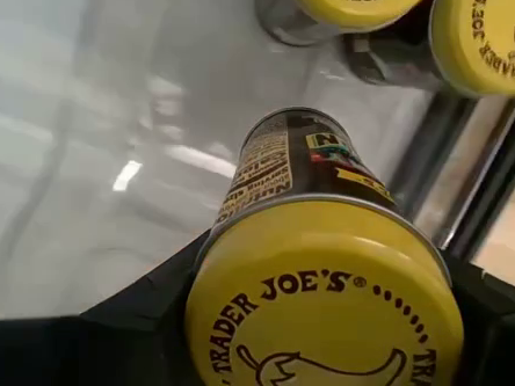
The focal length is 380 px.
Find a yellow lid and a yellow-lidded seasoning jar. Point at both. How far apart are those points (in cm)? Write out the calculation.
Yellow lid: at (323, 308), depth ≈ 6.4 cm
Yellow-lidded seasoning jar: at (317, 2), depth ≈ 10.8 cm
Gap across the image ≈ 7.3 cm
Depth gap = 10.8 − 6.4 = 4.4 cm
Total distance = √(gap across the image² + depth gap²) = √(7.3² + 4.4²) = 8.5 cm
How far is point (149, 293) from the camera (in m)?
0.07
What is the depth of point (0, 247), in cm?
22.9
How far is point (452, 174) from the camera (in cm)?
25.5
